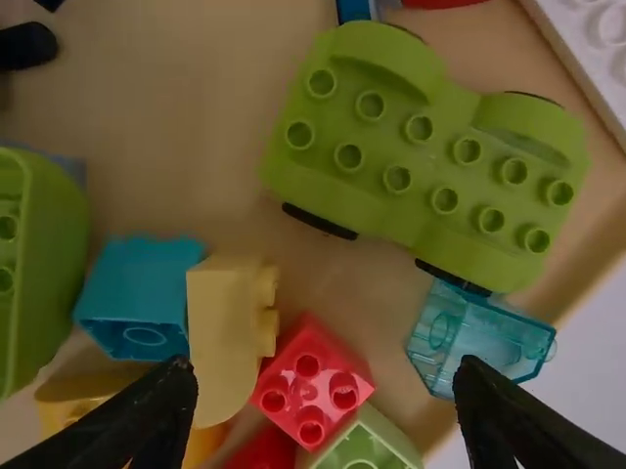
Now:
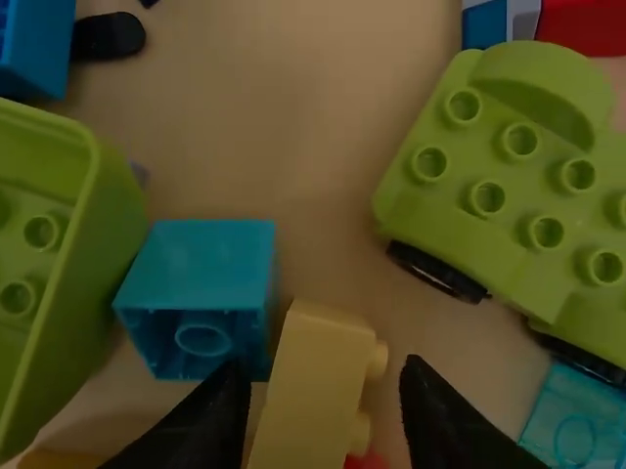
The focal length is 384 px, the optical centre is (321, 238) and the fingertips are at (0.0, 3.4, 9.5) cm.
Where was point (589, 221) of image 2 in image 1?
[435, 163]
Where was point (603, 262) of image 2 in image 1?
[447, 195]
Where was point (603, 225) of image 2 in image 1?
[444, 165]
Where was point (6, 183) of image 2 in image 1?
out of view
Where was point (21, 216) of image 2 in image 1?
out of view
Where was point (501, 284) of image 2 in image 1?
[364, 226]
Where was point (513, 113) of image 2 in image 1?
[364, 82]
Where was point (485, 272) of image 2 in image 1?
[349, 219]
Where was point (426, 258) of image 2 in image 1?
[304, 213]
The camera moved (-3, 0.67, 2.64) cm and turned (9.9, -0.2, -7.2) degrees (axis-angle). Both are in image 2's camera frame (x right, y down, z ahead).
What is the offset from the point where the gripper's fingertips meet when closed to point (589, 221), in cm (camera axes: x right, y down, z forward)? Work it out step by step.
Same point in image 1: (435, 163)
Lens distortion: small
With the camera's turn undone = (435, 163) rotated by (-9.9, 0.2, 7.2) degrees = (439, 245)
Shift in x = 439 - 589 = -150 px
Pixels from centre = 439 - 321 = 118 px
Depth = (focal length · move right - pixels from centre · move ahead) / shift = (384 · (-3) - 118 · 2.64) / (-150) = (-1152 - 311.52) / (-150) = -1463.52 / (-150) = 9.8 cm
Right of the camera = (x - centre x) · depth / focal length = (589 - 321) · 9.8 / 384 = 6.8 cm
Down from the camera = (y - centre y) · depth / focal length = (221 - 238) · 9.8 / 384 = -0.4 cm
From the fingertips = (right, down, depth) - fingertips = (6.8, -0.4, 9.8) - (0.0, 3.4, 9.5) = (6.8, -3.8, 0.3) cm
Between the fingers? no
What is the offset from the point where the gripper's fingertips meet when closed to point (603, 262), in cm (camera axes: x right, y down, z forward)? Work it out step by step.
Same point in image 1: (447, 195)
Lens distortion: small
With the camera's turn undone = (447, 195) rotated by (-9.9, 0.2, 7.2) degrees = (449, 278)
Shift in x = 449 - 603 = -154 px
Pixels from centre = 449 - 321 = 128 px
Depth = (focal length · move right - pixels from centre · move ahead) / shift = (384 · (-3) - 128 · 2.64) / (-154) = (-1152 - 337.92) / (-154) = -1489.92 / (-154) = 9.7 cm
Right of the camera = (x - centre x) · depth / focal length = (603 - 321) · 9.7 / 384 = 7.1 cm
Down from the camera = (y - centre y) · depth / focal length = (262 - 238) · 9.7 / 384 = 0.6 cm
From the fingertips = (right, down, depth) - fingertips = (7.1, 0.6, 9.7) - (0.0, 3.4, 9.5) = (7.1, -2.8, 0.2) cm
Between the fingers? no
